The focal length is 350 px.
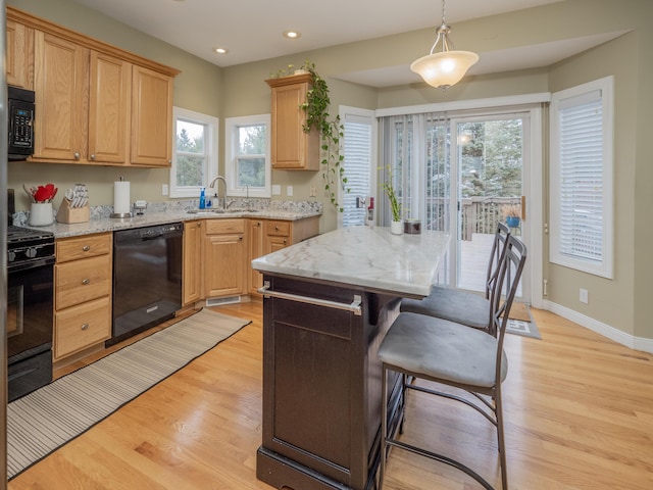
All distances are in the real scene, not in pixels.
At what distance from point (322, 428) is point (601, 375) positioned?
7.30 feet

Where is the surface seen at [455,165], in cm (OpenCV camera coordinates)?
(152, -93, 411)

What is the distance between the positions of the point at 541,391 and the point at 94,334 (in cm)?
315

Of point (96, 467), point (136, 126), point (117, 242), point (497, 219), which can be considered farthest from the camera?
point (497, 219)

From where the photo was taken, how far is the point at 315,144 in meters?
4.05

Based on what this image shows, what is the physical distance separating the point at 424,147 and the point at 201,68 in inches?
114

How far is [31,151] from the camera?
238cm

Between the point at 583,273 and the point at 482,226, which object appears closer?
the point at 583,273

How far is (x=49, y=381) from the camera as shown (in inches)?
89.0

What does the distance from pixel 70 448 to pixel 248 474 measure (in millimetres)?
905

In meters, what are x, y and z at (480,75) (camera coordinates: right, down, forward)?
(1.70, -1.89, 3.87)

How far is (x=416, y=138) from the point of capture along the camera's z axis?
4156mm

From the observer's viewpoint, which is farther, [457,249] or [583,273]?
[457,249]

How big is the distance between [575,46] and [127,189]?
14.2ft

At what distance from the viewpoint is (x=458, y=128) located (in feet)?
13.4

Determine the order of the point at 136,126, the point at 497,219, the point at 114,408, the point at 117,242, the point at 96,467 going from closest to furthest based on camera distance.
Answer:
the point at 96,467 < the point at 114,408 < the point at 117,242 < the point at 136,126 < the point at 497,219

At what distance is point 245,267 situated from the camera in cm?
386

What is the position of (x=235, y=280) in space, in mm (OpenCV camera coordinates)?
(-1006, 388, 3844)

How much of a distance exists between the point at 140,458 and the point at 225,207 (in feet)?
11.2

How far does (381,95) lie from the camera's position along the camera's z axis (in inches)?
172

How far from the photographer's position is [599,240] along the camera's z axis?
126 inches

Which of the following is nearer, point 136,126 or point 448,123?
point 136,126

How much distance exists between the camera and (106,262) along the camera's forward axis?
2.65 m
